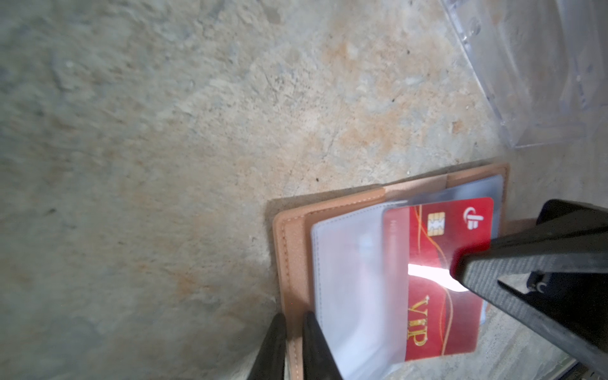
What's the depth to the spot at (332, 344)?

10.9 cm

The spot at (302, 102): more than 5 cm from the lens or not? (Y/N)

Y

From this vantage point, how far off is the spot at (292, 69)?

8.0 cm

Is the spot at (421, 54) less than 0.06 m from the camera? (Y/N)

N

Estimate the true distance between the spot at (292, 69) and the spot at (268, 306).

9.1 cm

